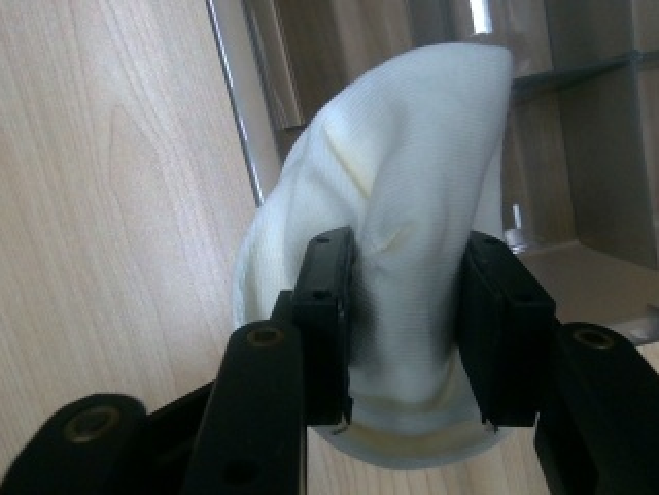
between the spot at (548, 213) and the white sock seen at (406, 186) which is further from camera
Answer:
The spot at (548, 213).
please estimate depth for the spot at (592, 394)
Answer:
Approximately 5.6 cm.
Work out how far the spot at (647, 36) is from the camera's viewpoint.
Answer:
Approximately 18.7 cm.
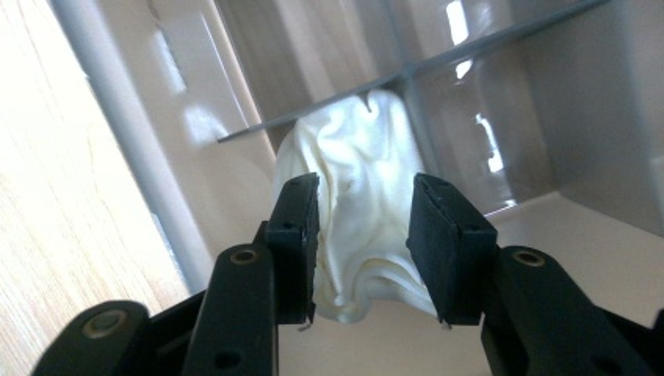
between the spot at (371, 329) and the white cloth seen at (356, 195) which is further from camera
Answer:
The spot at (371, 329).
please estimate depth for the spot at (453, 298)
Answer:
Approximately 7.7 cm.
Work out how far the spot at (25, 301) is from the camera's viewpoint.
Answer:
Approximately 16.7 cm.
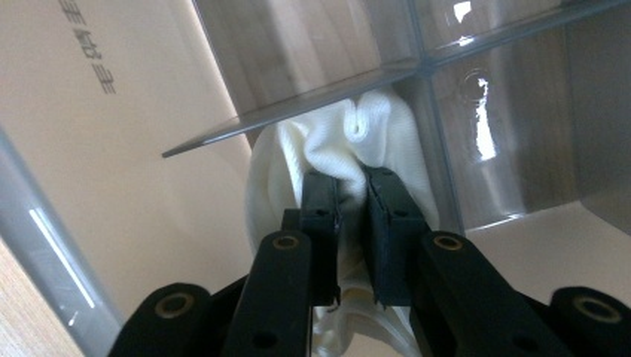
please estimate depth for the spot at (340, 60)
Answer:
Approximately 11.0 cm.
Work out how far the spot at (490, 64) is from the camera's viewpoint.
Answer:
Approximately 10.9 cm.
